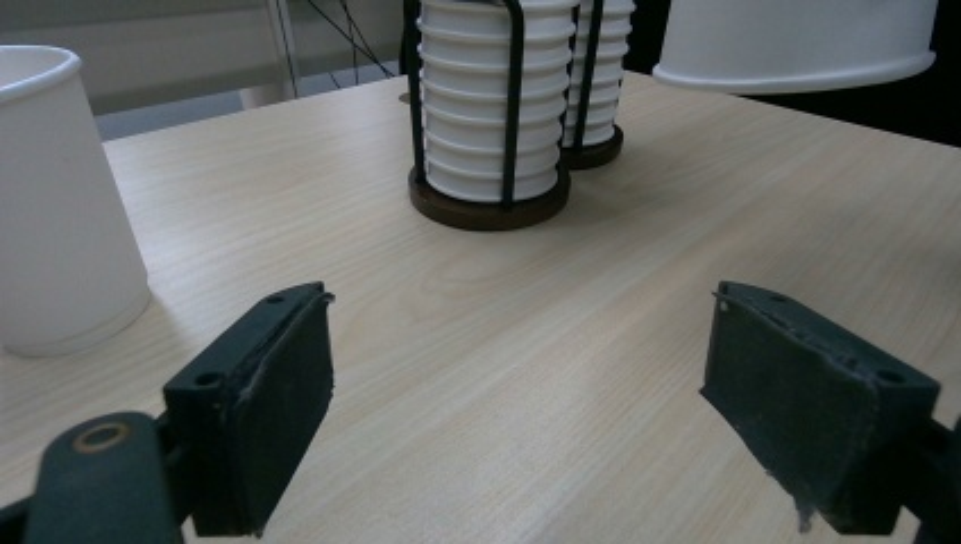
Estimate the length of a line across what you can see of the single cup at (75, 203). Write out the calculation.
Physical span ≈ 12.1 cm
Opposite edges: (75, 55), (75, 352)
Apparent span = 352 - 55 = 297 px
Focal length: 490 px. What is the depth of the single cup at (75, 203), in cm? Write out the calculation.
Depth = focal length * physical span / apparent span = 490 * 12.1 / 297 = 20.0 cm
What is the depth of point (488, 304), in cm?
23.9
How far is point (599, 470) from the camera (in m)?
0.168
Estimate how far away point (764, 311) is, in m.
0.079
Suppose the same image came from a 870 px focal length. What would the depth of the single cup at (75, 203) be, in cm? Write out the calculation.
Depth = focal length * physical span / apparent span = 870 * 12.1 / 297 = 35.4 cm
